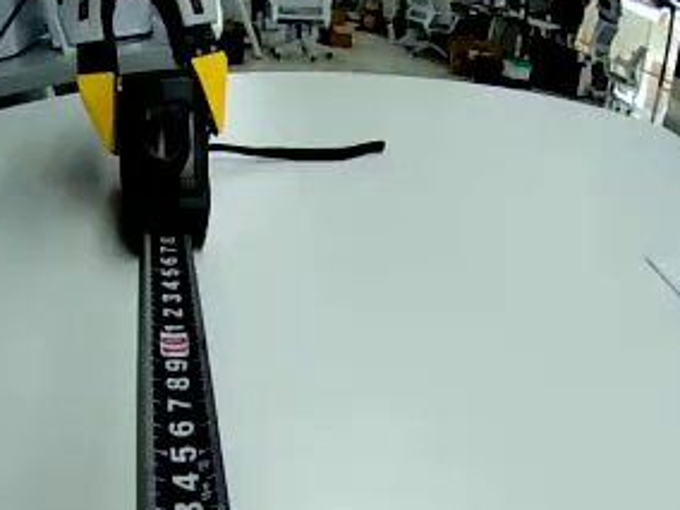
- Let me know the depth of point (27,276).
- About 0.225 m.
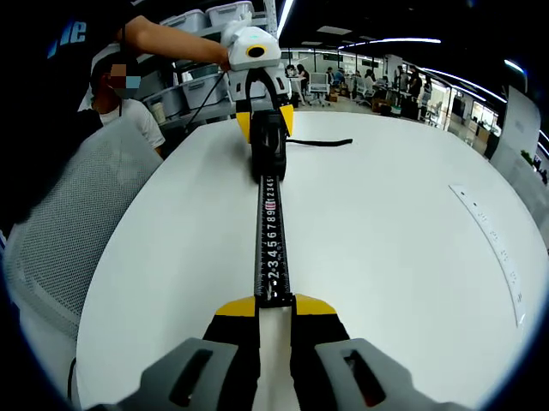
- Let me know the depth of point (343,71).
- About 4.131 m.
